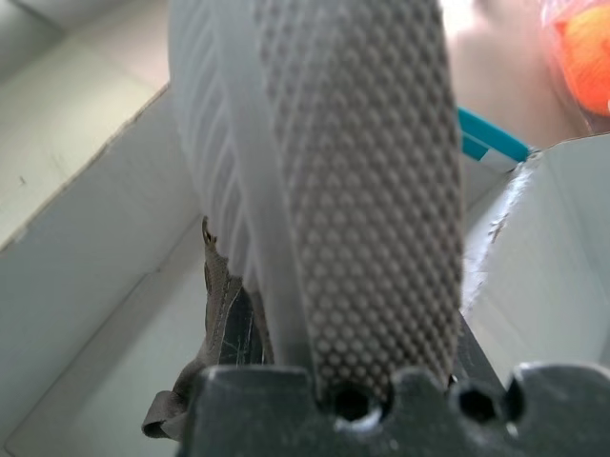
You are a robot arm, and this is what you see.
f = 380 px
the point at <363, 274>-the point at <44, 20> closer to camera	the point at <363, 274>
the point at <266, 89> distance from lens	2.3 inches
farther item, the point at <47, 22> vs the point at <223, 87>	the point at <47, 22>
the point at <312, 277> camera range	2.4 inches
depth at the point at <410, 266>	2.5 inches
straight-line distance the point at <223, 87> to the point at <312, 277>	1.4 inches
